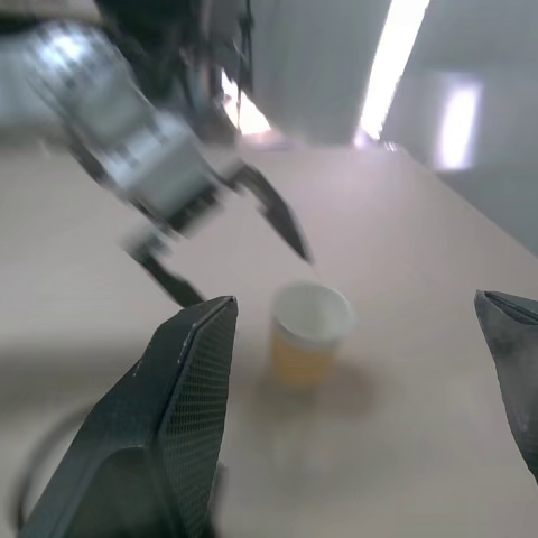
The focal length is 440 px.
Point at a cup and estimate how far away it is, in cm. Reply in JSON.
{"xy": [314, 316], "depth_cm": 40.0}
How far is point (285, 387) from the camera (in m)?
0.423
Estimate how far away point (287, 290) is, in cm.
40.6
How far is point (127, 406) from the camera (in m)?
0.064
